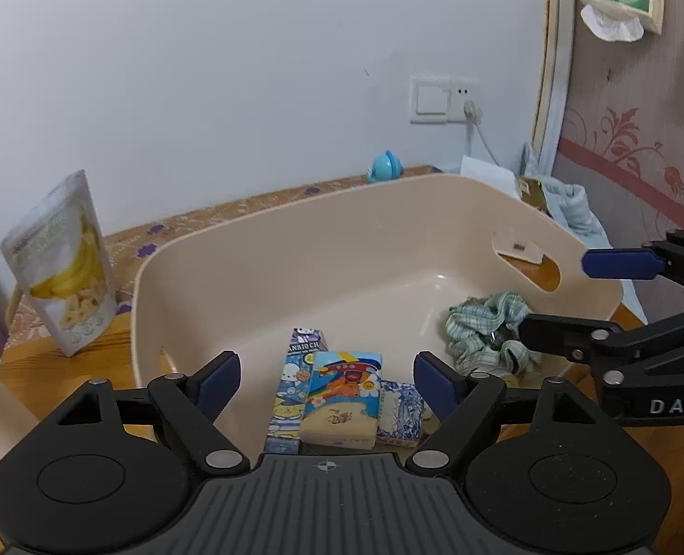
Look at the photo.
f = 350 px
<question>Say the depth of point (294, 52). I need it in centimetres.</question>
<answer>42.6 cm, roughly.</answer>
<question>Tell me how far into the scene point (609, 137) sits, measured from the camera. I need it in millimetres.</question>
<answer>562 mm, roughly.</answer>
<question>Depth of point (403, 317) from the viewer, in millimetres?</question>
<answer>I'd say 327 mm.</answer>
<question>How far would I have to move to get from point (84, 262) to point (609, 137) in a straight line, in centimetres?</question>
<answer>Close to 94.0 cm.</answer>
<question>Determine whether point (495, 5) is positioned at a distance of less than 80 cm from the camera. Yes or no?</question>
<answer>Yes</answer>
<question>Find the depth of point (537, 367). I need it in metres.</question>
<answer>Estimated at 0.225 m.</answer>
